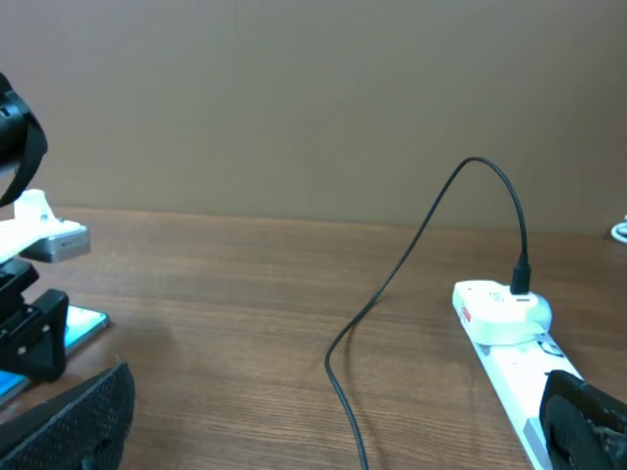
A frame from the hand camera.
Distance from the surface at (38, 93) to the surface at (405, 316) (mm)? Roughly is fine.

around 627 mm

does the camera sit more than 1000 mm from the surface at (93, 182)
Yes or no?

no

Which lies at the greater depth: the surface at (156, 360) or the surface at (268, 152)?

the surface at (268, 152)

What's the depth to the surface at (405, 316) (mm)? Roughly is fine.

around 428 mm

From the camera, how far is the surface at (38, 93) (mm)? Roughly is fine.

around 654 mm

